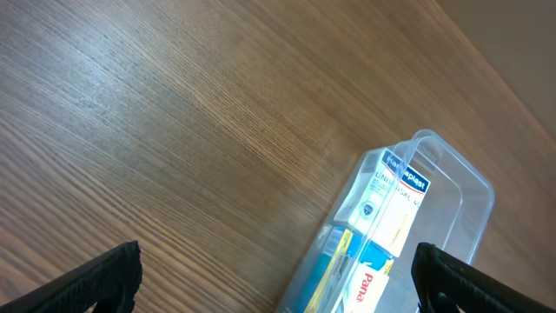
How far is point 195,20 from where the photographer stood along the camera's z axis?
0.319 meters

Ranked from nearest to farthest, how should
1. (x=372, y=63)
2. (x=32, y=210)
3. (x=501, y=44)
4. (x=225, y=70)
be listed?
(x=32, y=210), (x=225, y=70), (x=372, y=63), (x=501, y=44)

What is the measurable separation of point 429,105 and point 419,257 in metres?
0.405

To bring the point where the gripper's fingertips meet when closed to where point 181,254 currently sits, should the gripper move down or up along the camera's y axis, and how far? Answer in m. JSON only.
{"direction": "down", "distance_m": 0.068}

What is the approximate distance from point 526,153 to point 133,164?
2.087 ft

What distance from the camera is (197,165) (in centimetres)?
30.7

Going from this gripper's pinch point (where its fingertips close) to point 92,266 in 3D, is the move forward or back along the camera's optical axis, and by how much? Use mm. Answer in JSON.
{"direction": "back", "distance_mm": 22}

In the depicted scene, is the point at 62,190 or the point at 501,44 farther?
the point at 501,44

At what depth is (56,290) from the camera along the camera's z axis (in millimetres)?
62

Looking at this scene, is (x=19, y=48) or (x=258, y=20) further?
(x=258, y=20)

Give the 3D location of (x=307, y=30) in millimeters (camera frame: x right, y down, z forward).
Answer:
(37, -166, 369)

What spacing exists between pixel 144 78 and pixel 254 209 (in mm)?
185

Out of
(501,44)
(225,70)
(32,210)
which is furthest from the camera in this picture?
(501,44)

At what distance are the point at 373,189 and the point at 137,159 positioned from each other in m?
0.260

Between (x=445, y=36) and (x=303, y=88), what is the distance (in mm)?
284

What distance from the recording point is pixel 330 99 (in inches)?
14.66

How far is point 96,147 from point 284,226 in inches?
8.48

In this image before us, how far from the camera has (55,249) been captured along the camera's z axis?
257 mm

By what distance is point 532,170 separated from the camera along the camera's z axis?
50.9cm

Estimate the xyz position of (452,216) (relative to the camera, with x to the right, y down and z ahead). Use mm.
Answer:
(222, 75, 359)

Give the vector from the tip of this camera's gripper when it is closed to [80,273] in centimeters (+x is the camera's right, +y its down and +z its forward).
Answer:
(-4.9, -0.5, -2.5)

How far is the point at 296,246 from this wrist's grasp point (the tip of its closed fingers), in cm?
25.5

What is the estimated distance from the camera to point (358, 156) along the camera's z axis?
37.9 cm

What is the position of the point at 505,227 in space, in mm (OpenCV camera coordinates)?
(381, 118, 470)

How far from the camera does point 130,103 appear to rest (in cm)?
28.9

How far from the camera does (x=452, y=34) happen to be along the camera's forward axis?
46.5cm

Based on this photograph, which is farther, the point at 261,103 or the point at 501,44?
the point at 501,44
